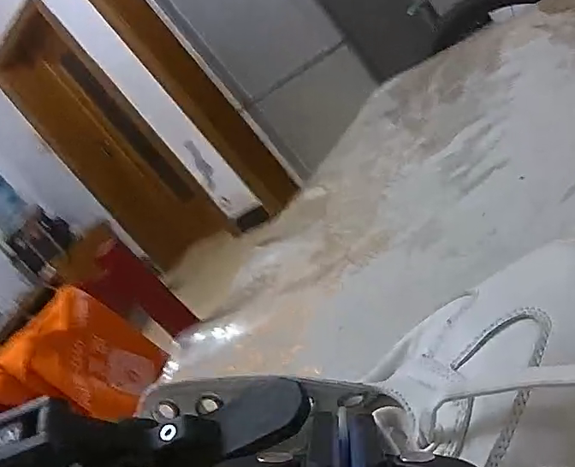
Input: Let me know the depth of the spot at [352, 93].
Output: 2.12 meters
Input: How far away from the viewer does the spot at [96, 218] sit?
Output: 4.09 meters
Input: I'm trying to tell which is farther from the camera, the spot at [435, 227] or the spot at [189, 241].
Output: the spot at [189, 241]
Input: If you stretched a string from the spot at [189, 241] straight to the spot at [328, 221], how long would it be?
Output: 3.75 meters
Input: How much is the distance from the spot at [159, 91] to the spot at [49, 279]?
Output: 1.33 meters
